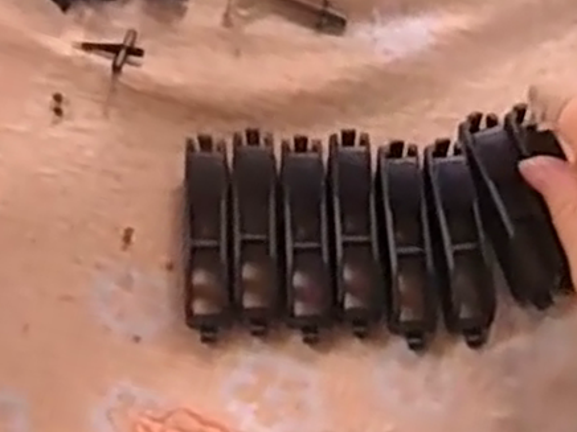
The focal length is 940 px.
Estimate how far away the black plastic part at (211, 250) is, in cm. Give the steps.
Edge pixels: (208, 136), (207, 341)
Physical size: about 7.6 cm
Size in the image = sqrt((208 - 207)^2 + (341 - 136)^2) = 205 px
Depth = focal length * physical size / size in the image = 940 * 7.6 / 205 = 34.8 cm
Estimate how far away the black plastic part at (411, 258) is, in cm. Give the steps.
Edge pixels: (400, 142), (416, 349)
Physical size: about 7.7 cm
Size in the image = sqrt((416 - 400)^2 + (349 - 142)^2) = 208 px
Depth = focal length * physical size / size in the image = 940 * 7.7 / 208 = 34.8 cm
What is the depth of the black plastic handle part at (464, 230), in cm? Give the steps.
Edge pixels: (447, 140), (476, 346)
Physical size: about 7.8 cm
Size in the image = sqrt((476 - 447)^2 + (346 - 140)^2) = 208 px
Depth = focal length * physical size / size in the image = 940 * 7.8 / 208 = 35.2 cm
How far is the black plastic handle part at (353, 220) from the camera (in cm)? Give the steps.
Edge pixels: (349, 131), (362, 334)
Physical size: about 7.6 cm
Size in the image = sqrt((362 - 349)^2 + (334 - 131)^2) = 203 px
Depth = focal length * physical size / size in the image = 940 * 7.6 / 203 = 35.2 cm
